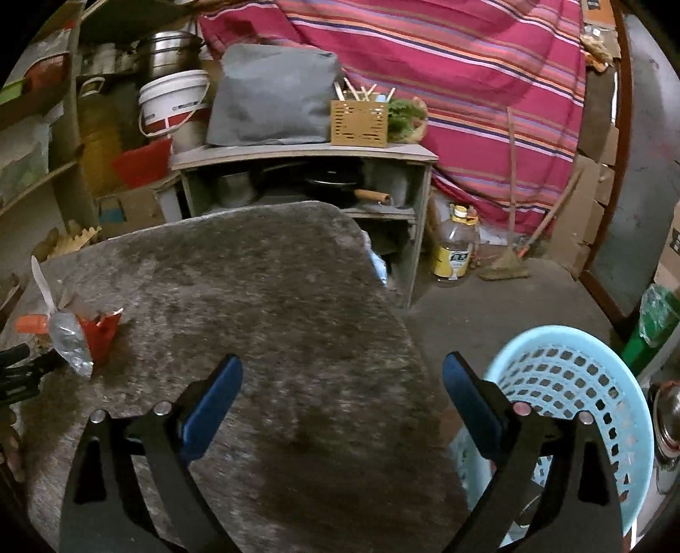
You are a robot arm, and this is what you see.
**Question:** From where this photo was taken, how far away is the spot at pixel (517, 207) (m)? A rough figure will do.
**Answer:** 1.07

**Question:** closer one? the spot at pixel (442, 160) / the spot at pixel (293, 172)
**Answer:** spot at pixel (293, 172)

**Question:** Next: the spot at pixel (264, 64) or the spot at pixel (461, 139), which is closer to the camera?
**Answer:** spot at pixel (264, 64)

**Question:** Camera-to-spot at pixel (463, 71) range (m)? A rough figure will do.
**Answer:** 0.72

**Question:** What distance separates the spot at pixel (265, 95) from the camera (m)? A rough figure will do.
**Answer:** 0.60

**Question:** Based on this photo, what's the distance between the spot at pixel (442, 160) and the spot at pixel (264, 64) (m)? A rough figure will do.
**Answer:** 0.80

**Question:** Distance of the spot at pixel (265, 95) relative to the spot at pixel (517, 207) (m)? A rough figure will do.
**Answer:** 1.22

